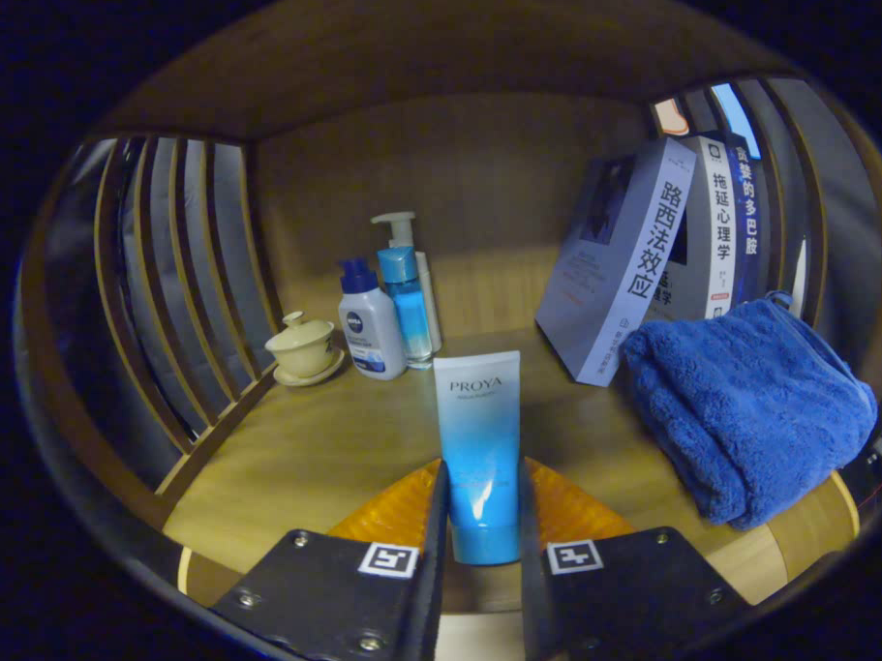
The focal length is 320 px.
the blue tube how wide
A) 1.7 centimeters
B) 3.3 centimeters
=> B
hey which is further back, the lidded cup or the folded blue towel
A) the folded blue towel
B) the lidded cup
=> B
